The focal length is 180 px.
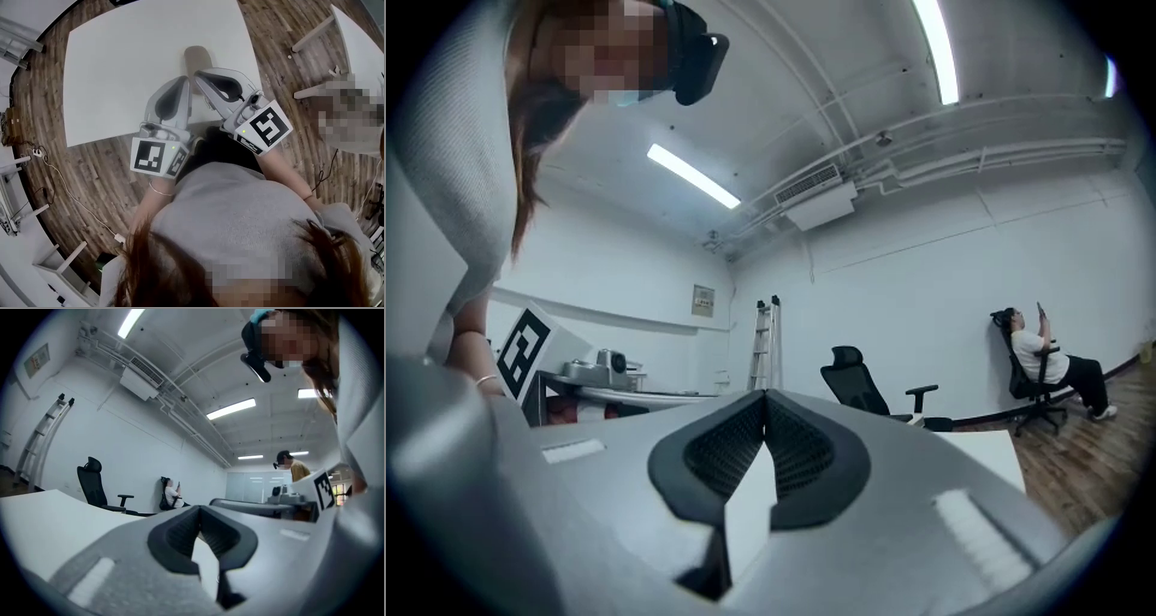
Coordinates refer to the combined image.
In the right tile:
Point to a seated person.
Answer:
(1032,348)

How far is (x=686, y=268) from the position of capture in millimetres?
2831

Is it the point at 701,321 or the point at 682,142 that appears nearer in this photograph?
the point at 682,142

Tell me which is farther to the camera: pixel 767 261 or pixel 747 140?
pixel 767 261

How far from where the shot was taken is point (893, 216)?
1.947 metres

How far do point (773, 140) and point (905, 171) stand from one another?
153.8 centimetres

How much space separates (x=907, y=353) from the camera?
161.0 cm

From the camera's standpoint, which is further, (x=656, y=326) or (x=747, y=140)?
(x=656, y=326)

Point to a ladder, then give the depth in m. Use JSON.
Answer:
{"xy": [763, 345], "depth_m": 2.689}

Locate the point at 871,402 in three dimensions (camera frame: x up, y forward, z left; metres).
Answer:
(-0.712, 1.080, -0.717)

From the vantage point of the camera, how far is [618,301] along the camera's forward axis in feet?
6.346

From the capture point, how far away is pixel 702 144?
1.698 m

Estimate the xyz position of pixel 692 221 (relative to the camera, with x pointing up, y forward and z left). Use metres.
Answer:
(1.319, 2.767, 1.282)

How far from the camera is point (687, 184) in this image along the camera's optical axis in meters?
2.148

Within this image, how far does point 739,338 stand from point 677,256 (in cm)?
174.1

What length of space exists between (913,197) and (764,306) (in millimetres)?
2638

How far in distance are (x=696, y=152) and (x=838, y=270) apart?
2362mm

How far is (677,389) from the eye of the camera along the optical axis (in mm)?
2358

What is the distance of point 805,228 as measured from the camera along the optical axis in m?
2.536
